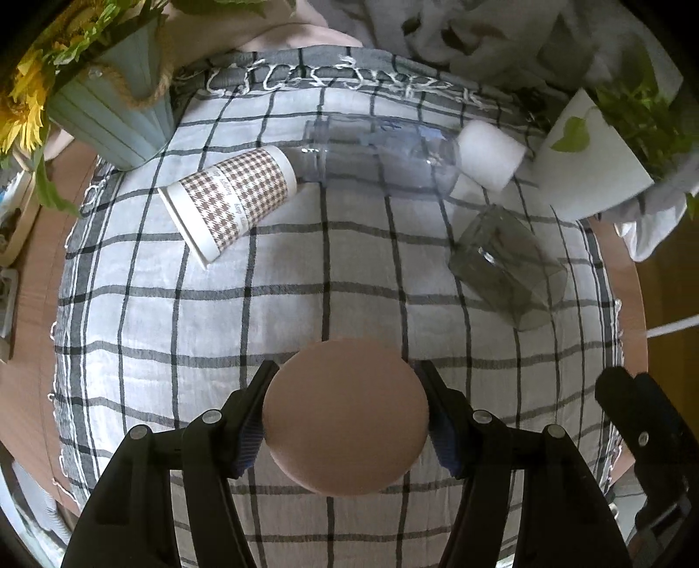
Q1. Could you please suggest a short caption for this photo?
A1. Gripper above cups on a checked cloth

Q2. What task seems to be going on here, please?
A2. Picking up or placing cups

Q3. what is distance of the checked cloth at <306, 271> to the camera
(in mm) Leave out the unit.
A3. 195

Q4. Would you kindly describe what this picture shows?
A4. A black gripper holds a round pinkish-tan object over a checked cloth, where a patterned paper cup and clear containers lie on their sides near potted plants.

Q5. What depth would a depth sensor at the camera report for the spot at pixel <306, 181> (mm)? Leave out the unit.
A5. 212

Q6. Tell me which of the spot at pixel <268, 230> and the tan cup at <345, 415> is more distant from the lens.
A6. spot at pixel <268, 230>

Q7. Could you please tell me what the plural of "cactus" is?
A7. Cacti or cactuses

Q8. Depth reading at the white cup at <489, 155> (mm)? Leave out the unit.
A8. 197

